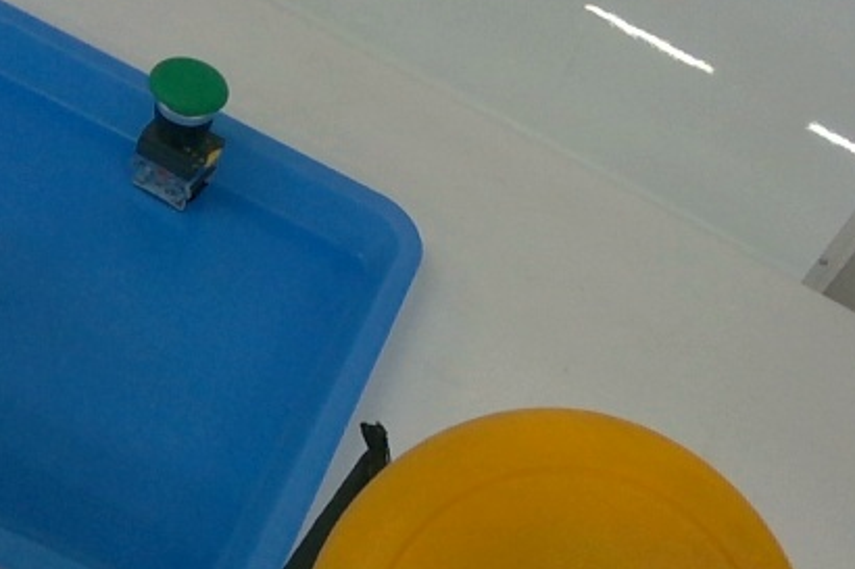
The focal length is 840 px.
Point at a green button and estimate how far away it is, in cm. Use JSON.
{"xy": [188, 86], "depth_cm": 40.1}
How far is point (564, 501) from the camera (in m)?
0.066
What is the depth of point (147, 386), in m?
0.383
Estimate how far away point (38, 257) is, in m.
0.402
